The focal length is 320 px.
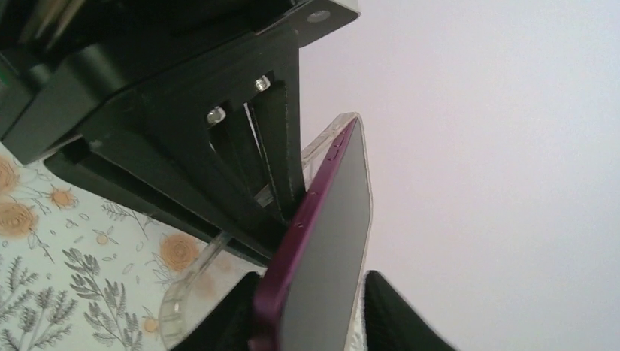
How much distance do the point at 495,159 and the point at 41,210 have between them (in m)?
0.500

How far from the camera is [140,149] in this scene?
67 mm

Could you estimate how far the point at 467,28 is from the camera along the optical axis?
415 millimetres

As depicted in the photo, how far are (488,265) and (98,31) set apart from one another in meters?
0.513

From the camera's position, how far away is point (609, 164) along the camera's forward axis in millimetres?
376

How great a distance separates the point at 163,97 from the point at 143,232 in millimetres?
302

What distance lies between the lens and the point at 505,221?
0.434 metres

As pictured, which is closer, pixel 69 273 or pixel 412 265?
pixel 69 273

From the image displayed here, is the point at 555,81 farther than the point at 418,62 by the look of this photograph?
No

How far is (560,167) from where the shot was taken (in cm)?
39.6

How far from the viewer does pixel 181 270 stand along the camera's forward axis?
1.101 feet

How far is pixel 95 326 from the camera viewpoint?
25.5 cm

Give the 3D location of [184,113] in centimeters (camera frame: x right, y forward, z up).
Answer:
(-2.7, 7.0, 1.3)

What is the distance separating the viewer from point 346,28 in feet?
1.598

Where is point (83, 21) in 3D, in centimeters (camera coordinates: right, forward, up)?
(-4.3, 6.0, 2.9)

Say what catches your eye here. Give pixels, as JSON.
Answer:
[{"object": "clear case", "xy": [190, 298]}, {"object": "phone", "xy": [328, 234]}]

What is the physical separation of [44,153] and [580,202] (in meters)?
0.510

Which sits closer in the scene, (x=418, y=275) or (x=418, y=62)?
(x=418, y=62)
